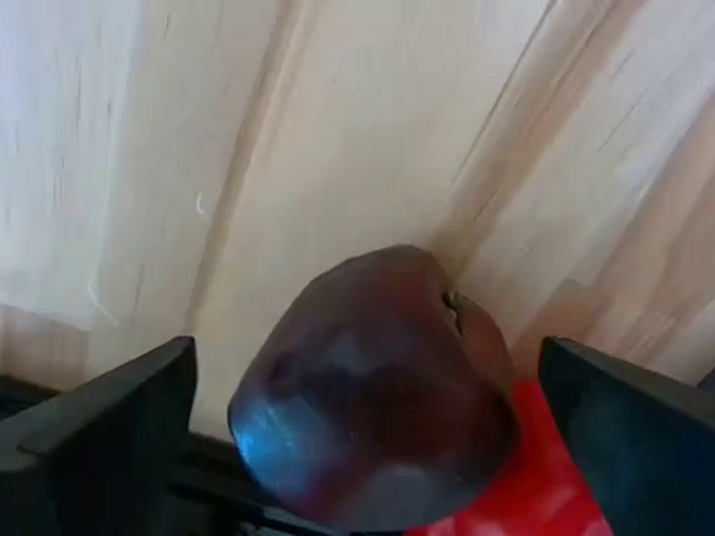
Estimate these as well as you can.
> Report the depth value at the point at (x=514, y=347).
(A) 0.335 metres
(B) 0.164 metres
(C) 0.479 metres
(D) 0.234 metres
(B)
> Report the depth value at the dark red apple near (x=371, y=390).
(A) 0.068 metres
(B) 0.104 metres
(B)
> Report the depth value at the point at (x=57, y=216).
(A) 0.566 metres
(B) 0.142 metres
(C) 0.225 metres
(D) 0.357 metres
(B)
